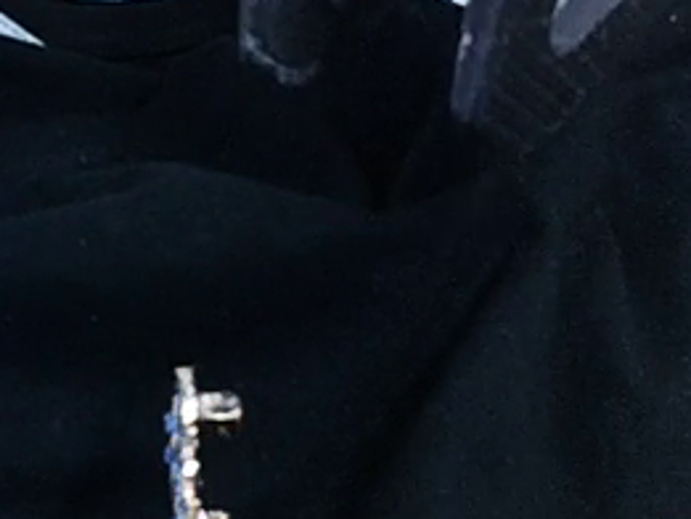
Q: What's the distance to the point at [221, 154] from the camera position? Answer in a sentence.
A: From the lens, the point at [221, 154] is about 20.1 cm away.
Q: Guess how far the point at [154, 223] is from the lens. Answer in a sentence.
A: The range from the camera to the point at [154, 223] is 17.6 cm.
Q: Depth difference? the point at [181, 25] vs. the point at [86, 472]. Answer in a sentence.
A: The range offset of the point at [181, 25] beyond the point at [86, 472] is 8.1 cm.
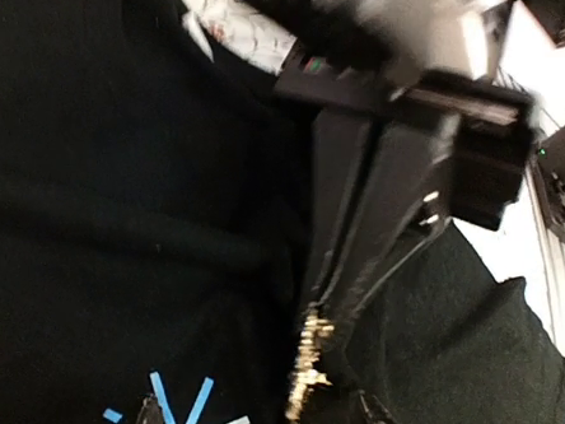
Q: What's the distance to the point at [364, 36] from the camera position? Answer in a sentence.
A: From the lens, the point at [364, 36] is about 8.4 cm away.
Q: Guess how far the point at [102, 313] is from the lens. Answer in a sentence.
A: The range from the camera to the point at [102, 313] is 13.3 cm.
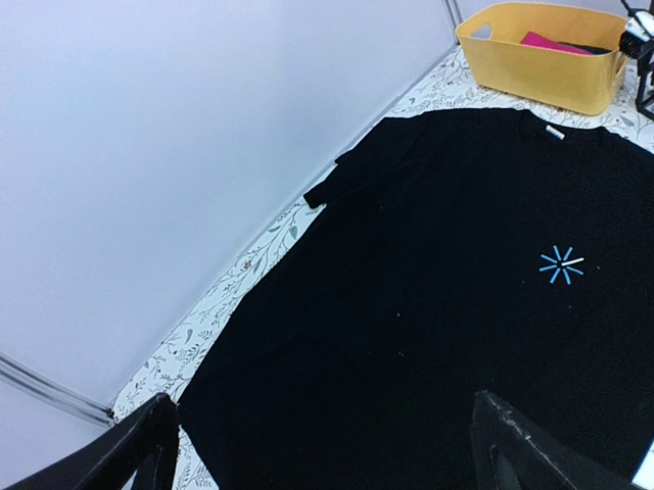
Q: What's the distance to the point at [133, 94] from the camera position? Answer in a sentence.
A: From the lens, the point at [133, 94] is about 40.3 cm away.
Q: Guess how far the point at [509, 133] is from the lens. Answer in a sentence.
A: The range from the camera to the point at [509, 133] is 47.0 cm.
